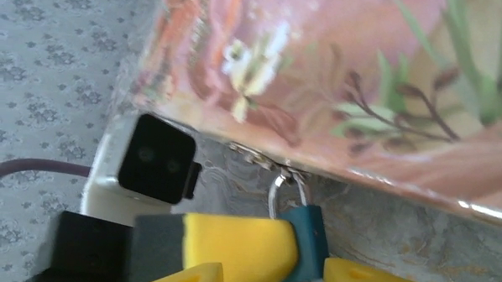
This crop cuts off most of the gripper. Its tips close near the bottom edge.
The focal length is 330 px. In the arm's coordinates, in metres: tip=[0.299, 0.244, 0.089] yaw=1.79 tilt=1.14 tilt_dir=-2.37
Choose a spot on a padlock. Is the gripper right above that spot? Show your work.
Padlock: at (305, 218)
Spot straight below the gripper: (304, 278)
Error right in the picture: about 0.002 m
Error up in the picture: about 0.018 m
Picture right, in the arm's axes = (cos(yaw), sin(yaw)) = (cos(1.79), sin(1.79)) = (-0.217, 0.976)
Picture up, in the arm's axes = (-sin(yaw), cos(yaw)) = (-0.976, -0.217)
Move = error right * picture right + error up * picture up = 0.002 * (-0.217, 0.976) + 0.018 * (-0.976, -0.217) = (-0.018, -0.002) m
New position = tip + move = (0.299, 0.244) + (-0.018, -0.002) = (0.281, 0.242) m
Length of the move = sqrt((-0.018)^2 + (-0.002)^2) = 0.018 m
Lined up (within 0.02 m)? 0.018 < 0.02, so yes
